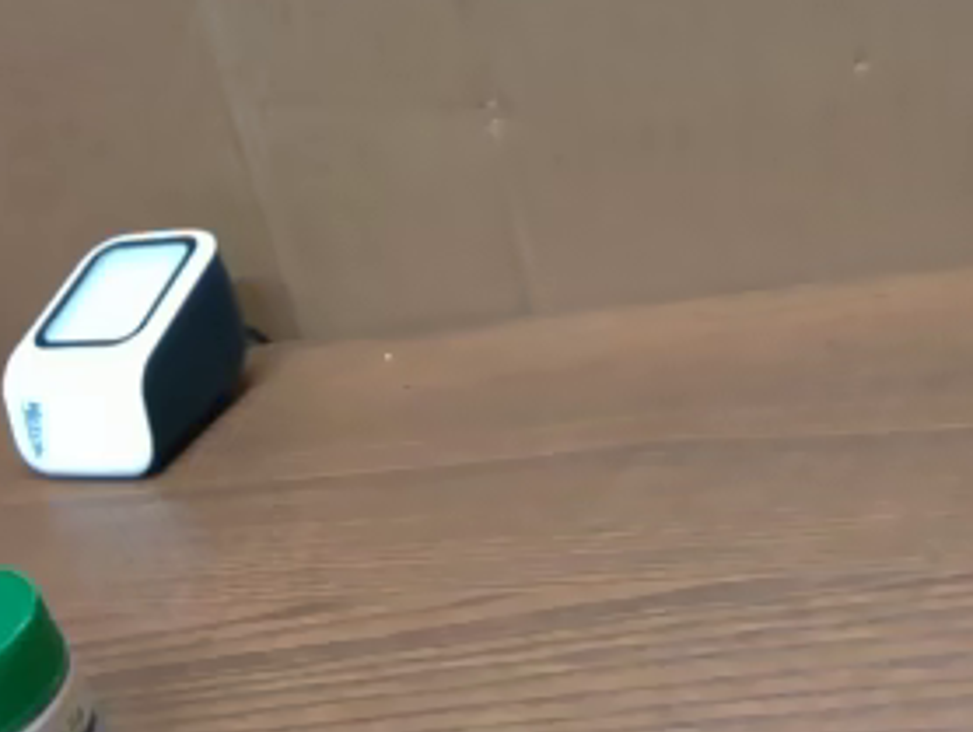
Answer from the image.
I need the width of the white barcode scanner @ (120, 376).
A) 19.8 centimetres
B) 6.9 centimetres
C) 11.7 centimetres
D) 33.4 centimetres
C
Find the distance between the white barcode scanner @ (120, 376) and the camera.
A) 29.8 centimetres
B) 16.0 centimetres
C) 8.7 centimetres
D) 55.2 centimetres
D
